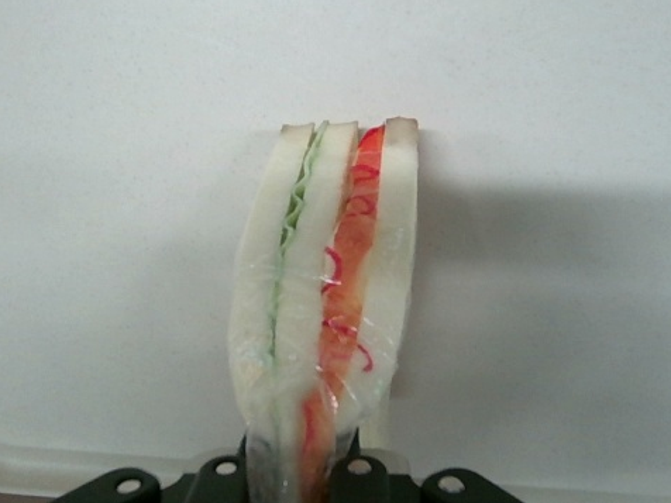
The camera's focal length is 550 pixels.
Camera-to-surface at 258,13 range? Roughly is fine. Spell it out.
twenty centimetres
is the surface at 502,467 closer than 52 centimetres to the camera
yes
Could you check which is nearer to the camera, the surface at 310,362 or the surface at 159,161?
the surface at 310,362
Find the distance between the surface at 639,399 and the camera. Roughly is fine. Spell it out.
twenty-two centimetres
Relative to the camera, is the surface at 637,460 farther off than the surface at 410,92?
yes
